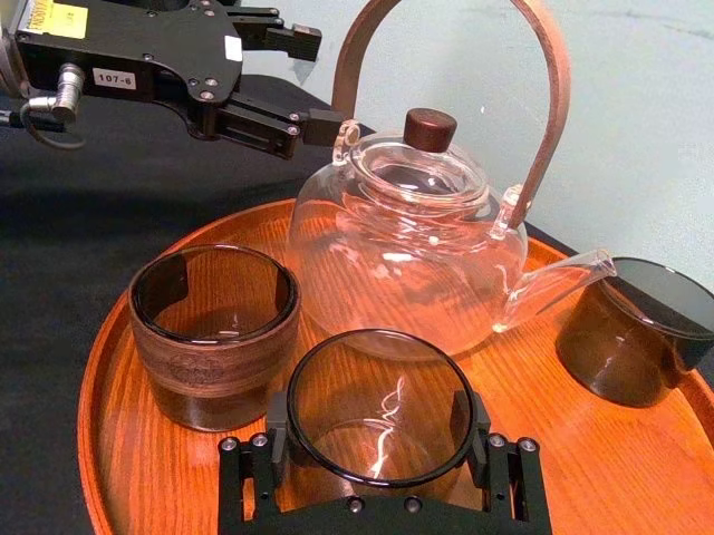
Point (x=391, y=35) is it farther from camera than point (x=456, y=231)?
Yes.
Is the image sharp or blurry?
Fairly sharp, slightly grainy
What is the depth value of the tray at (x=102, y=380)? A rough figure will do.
20 cm.
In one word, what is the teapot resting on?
Tray
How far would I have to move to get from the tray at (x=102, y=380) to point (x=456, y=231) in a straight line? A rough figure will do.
18 cm.
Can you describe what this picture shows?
A robot gripper holds a dark, see-through cup in front of a clear glass teapot with a wooden handle, with two more cups nearby and a second robot arm at the upper left.
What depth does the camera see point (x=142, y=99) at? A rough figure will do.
22 cm.
